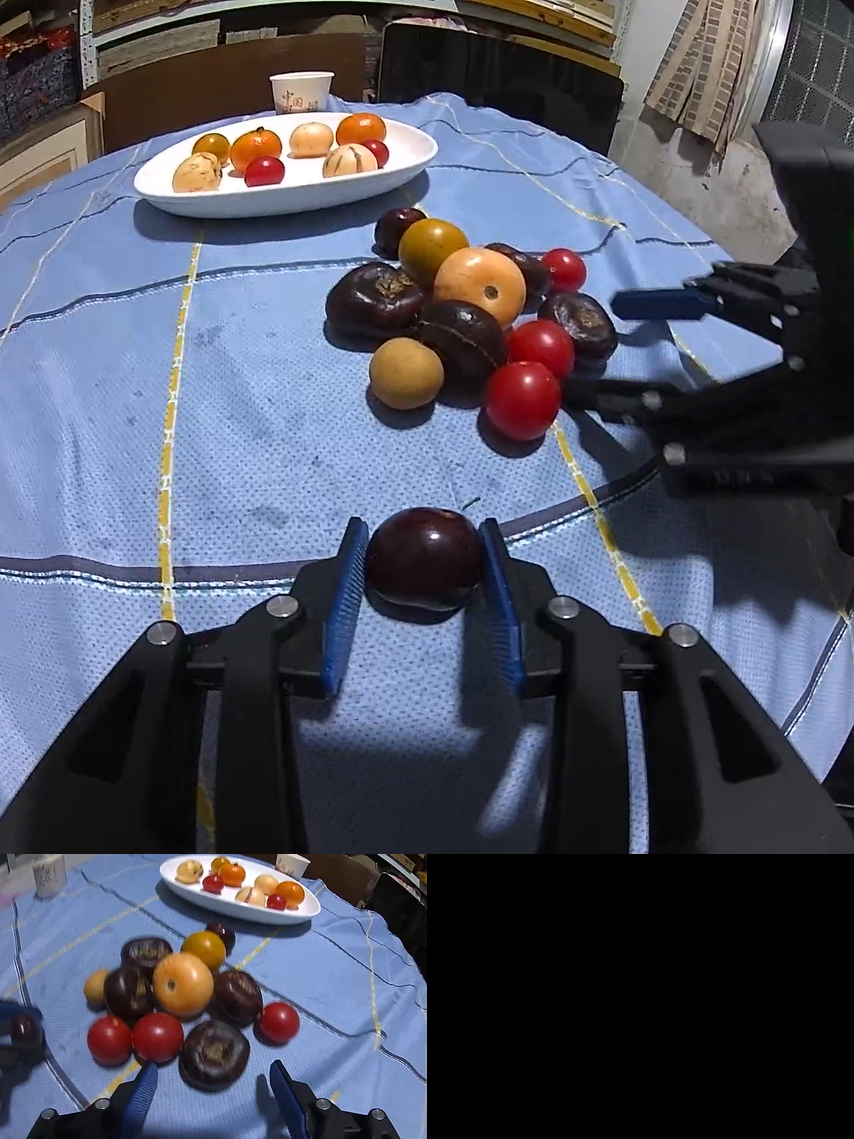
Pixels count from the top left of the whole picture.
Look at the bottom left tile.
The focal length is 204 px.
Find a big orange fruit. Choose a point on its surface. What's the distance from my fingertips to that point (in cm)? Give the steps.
Where the fingertips would meet: pixel (216, 1067), depth ≈ 12.9 cm
Big orange fruit: pixel (182, 988), depth ≈ 13.0 cm
Ahead = object depth - fingertip depth = 13.0 - 12.9 = 0.1 cm
Right of the fingertips ≈ -2.2 cm
Down from the fingertips ≈ -5.1 cm
Distance = sqrt(ahead^2 + right^2 + down^2) = sqrt(0.1^2 + (-2.2)^2 + (-5.1)^2) = 5.6 cm
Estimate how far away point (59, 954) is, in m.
0.165
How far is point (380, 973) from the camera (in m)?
0.252
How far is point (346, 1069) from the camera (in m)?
0.124
